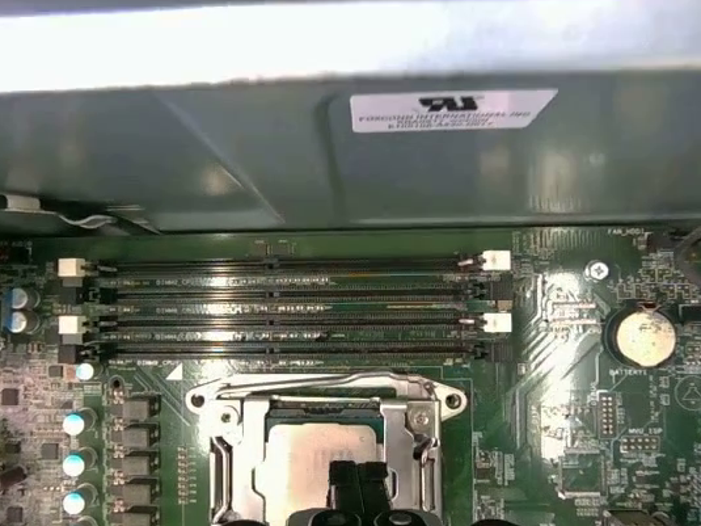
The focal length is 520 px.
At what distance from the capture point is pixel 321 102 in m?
0.080

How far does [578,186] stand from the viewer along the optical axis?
0.451 feet

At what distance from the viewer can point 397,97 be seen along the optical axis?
7.9cm

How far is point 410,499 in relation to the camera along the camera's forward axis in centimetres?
18.0

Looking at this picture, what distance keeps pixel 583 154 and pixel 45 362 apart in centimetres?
19.4

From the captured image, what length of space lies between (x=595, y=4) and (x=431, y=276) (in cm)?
14.8

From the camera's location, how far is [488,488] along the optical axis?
18.6cm

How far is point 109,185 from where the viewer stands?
0.448ft

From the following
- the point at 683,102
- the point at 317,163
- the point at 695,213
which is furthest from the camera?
the point at 695,213

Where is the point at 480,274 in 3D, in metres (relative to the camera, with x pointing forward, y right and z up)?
(0.183, 0.045, -0.004)

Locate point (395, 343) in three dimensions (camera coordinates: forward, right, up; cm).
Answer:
(18.9, 1.6, -2.9)

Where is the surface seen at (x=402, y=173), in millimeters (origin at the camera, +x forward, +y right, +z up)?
(123, 12, 21)

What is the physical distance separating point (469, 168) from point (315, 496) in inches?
4.96

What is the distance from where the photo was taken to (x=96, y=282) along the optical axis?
18.6cm

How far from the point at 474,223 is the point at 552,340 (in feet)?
0.168

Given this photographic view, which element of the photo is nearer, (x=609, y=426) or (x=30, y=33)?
(x=30, y=33)

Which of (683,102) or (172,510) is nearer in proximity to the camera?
(683,102)

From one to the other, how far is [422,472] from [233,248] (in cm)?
10.6

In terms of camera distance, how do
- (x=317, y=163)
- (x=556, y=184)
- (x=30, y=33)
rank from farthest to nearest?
(x=556, y=184) > (x=317, y=163) > (x=30, y=33)

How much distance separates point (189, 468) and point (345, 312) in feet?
0.271

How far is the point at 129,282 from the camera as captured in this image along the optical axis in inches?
7.54

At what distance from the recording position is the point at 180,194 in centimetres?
14.5
